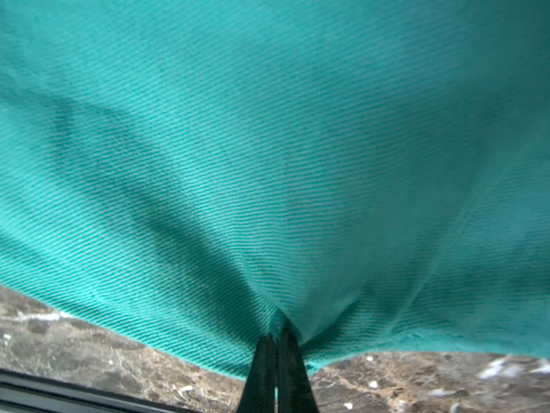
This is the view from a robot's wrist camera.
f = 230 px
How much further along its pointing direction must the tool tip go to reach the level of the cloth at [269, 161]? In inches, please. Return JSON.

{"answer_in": 0.5}

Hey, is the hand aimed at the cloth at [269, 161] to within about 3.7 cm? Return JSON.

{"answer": false}

